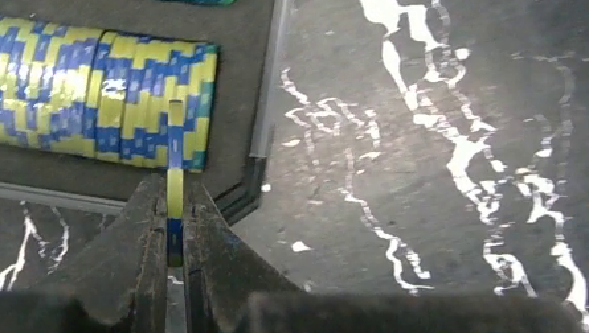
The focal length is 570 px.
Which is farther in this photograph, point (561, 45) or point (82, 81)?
point (561, 45)

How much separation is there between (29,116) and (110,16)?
1.51 inches

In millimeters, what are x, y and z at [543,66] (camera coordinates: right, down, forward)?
(93, -39, 237)

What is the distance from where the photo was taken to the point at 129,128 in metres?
0.154

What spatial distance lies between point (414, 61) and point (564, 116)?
6.2cm

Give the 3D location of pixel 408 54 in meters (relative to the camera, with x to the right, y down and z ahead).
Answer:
(0.042, -0.043, 0.229)

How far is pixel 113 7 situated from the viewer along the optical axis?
0.161 m

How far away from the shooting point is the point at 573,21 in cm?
23.5

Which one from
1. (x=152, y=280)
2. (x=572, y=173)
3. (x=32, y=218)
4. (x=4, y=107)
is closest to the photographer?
(x=152, y=280)

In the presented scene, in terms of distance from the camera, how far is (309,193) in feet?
0.772

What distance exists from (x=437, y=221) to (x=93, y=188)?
139 millimetres

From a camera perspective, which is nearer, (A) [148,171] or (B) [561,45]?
(A) [148,171]

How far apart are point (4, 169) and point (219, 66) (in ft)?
0.244

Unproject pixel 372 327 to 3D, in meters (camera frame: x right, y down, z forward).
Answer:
(0.004, 0.009, 0.035)

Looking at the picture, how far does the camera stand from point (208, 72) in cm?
15.7

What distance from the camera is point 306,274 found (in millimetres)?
243

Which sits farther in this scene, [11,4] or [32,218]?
[32,218]

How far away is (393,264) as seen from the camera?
247mm

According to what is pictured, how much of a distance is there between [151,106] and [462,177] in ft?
0.454

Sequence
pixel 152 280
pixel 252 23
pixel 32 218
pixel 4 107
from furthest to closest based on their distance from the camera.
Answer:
1. pixel 32 218
2. pixel 252 23
3. pixel 4 107
4. pixel 152 280

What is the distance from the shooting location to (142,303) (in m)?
0.070

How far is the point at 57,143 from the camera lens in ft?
0.511

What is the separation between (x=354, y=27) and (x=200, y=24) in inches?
3.02
